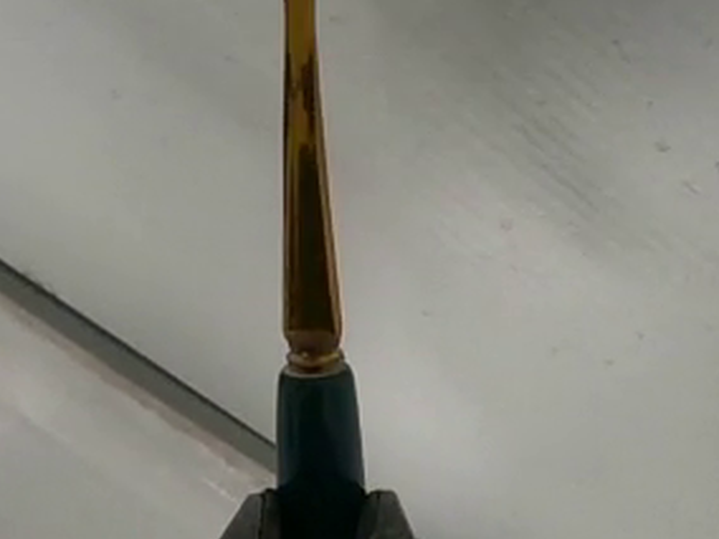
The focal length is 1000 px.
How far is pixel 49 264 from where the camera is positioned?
28.6cm

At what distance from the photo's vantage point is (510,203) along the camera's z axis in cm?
17.4

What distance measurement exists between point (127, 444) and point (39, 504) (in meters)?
0.17

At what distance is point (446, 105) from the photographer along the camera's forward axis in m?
0.16

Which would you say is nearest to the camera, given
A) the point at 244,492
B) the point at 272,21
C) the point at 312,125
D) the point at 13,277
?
the point at 312,125

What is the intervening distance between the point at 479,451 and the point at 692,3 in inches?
5.63

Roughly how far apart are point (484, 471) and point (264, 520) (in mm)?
139

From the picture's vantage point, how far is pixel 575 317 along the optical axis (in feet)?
0.62

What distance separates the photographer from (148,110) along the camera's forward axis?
20.5cm

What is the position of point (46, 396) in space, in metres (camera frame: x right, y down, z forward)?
(-0.116, 0.047, 0.368)

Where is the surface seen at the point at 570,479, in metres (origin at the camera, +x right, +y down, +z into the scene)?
(0.051, 0.051, 0.237)

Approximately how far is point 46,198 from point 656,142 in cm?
16.2

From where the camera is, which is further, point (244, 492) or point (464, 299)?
point (244, 492)

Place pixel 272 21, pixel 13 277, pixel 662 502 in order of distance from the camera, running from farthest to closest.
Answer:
pixel 13 277 → pixel 662 502 → pixel 272 21

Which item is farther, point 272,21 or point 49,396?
point 49,396

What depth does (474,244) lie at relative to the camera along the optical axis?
0.614 ft

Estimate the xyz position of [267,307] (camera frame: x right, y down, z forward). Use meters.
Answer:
(-0.022, 0.010, 0.244)

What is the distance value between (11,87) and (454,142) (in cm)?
10.8

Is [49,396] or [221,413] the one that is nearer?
[221,413]

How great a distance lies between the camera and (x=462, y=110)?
163mm

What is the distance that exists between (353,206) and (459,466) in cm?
9.4

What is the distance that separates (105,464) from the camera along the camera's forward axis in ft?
1.32

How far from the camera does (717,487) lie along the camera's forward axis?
0.21 metres
